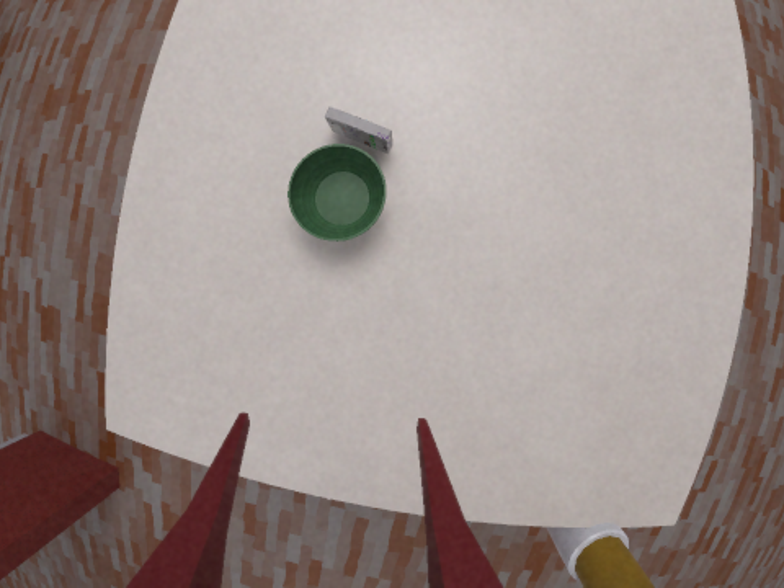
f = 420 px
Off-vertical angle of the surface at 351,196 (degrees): 90
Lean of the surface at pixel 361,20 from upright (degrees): 90
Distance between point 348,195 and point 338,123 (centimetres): 7.7
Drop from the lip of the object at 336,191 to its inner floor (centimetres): 3.9
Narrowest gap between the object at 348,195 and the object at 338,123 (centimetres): 1.6
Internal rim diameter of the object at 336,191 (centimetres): 9.0
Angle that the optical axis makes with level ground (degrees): 86
